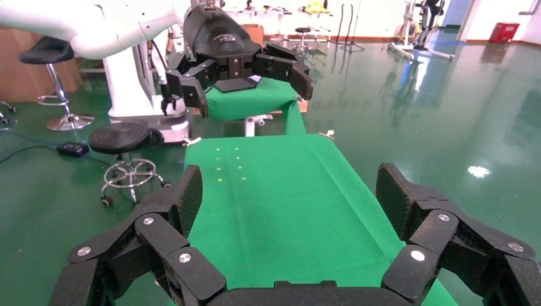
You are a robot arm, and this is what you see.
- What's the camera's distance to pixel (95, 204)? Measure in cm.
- ~161.3 cm
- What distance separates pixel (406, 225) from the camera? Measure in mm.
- ~119 mm
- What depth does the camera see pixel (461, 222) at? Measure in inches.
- ~4.0 in
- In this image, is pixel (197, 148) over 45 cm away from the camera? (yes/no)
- yes
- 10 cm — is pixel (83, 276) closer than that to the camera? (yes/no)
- yes
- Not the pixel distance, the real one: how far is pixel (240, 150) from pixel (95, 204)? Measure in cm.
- ~114.2 cm
